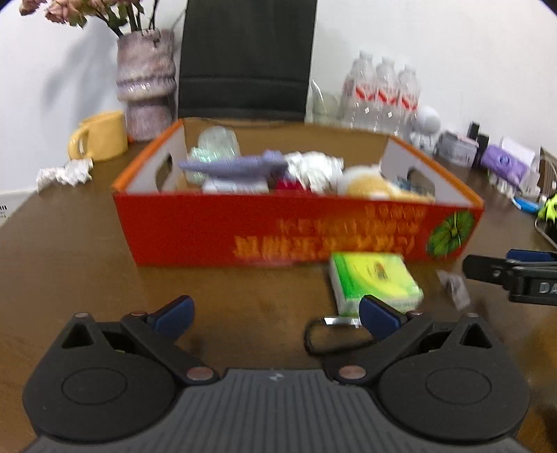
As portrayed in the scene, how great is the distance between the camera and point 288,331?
165 mm

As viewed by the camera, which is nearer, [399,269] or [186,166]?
[399,269]

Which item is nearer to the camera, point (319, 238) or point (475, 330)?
point (475, 330)

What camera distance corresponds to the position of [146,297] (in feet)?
0.571

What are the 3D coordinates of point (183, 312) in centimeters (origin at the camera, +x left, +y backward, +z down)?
(4.9, -12.4, 4.0)

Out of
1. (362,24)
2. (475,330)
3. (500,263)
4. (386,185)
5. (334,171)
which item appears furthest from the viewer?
(362,24)

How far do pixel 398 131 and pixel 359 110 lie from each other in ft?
0.442

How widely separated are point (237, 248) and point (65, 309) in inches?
6.04

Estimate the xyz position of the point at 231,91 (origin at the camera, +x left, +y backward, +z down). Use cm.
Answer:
(8.8, -44.2, -27.2)

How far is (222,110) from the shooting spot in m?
0.461

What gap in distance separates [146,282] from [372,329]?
166 mm

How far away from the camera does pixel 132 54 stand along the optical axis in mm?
352

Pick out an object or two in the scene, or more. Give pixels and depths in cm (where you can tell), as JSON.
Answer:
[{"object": "metal plug", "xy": [340, 321], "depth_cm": 17.2}, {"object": "brown desk", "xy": [69, 264], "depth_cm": 18.7}, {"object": "yellow mug", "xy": [101, 137], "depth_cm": 36.4}, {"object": "clear plastic bag", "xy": [218, 139]}, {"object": "lilac cloth", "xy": [236, 166], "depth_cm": 24.1}, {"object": "crumpled paper ball", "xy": [64, 172], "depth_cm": 30.8}]

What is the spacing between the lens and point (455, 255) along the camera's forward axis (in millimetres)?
231

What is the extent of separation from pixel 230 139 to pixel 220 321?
0.223 metres

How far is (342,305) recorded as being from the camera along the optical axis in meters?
0.170

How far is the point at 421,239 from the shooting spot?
8.21 inches

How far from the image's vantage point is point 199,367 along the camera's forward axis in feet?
0.204
